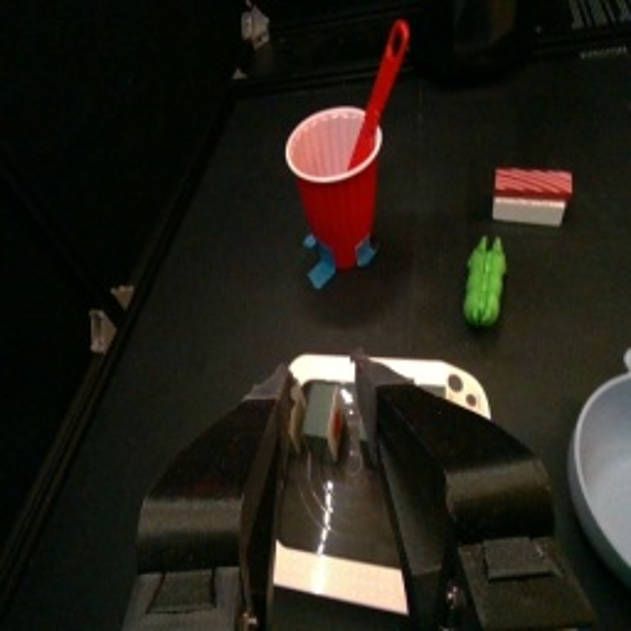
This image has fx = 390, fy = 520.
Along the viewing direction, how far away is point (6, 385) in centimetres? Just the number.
39.3
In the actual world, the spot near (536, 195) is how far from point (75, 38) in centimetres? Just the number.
55.6
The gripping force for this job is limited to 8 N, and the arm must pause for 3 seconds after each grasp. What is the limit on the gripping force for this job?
8 N
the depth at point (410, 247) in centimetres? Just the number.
48.0
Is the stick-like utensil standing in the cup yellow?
No, it is red.
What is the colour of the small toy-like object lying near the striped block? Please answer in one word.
Green
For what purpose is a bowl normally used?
A bowl is normally used to hold food or liquids.
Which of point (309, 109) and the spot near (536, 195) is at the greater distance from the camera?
point (309, 109)
